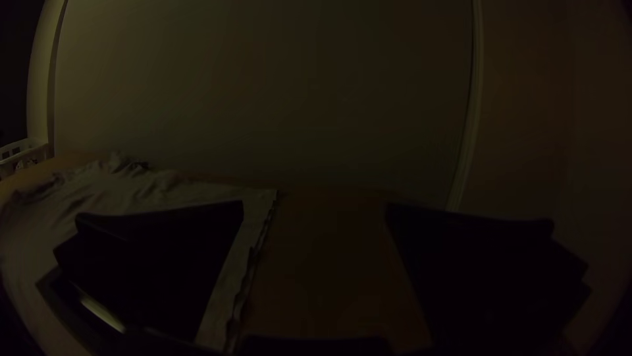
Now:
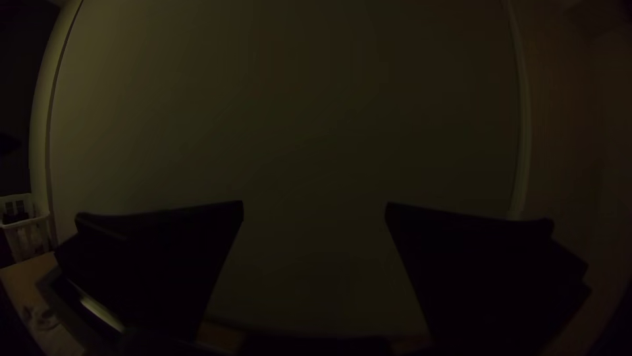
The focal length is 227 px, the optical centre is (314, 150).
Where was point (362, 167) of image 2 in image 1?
[336, 19]
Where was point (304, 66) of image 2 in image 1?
out of view
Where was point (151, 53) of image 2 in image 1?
out of view
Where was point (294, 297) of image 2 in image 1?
[282, 133]
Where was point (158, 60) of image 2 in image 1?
out of view
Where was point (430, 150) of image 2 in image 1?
[389, 14]
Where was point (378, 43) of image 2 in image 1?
out of view
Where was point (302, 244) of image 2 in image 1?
[290, 78]
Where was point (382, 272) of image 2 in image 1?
[357, 107]
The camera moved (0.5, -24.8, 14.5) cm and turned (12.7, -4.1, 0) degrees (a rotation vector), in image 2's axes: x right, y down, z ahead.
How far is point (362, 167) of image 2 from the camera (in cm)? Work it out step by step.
Match in image 1: (336, 19)
Lens distortion: too large to triangulate
Depth: about 42.4 cm
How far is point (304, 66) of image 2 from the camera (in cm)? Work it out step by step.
Match in image 1: out of view, so can't triangulate
Depth: about 42.6 cm
